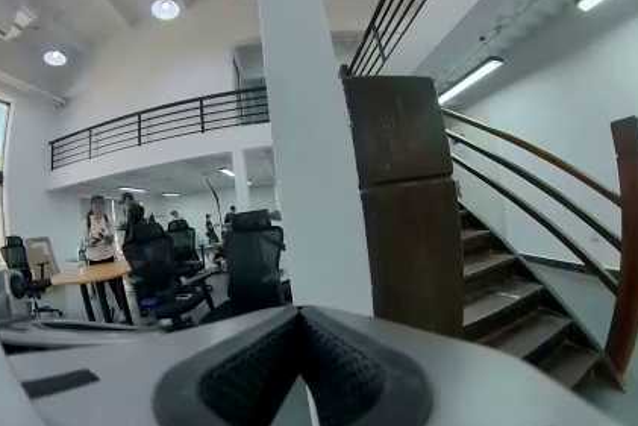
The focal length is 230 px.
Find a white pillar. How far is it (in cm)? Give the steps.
Pixel: (317, 184)
Edge pixels: (268, 102), (342, 92)
Size in the image = sqrt((342 - 268)^2 + (102 - 92)^2) = 75 px
Actual size ≈ 9.2 cm
Distance = focal length * actual size / size in the image = 230 * 9.2 / 75 = 28.2 cm
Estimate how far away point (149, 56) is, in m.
4.232
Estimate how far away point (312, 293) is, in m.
0.257
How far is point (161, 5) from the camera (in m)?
2.822
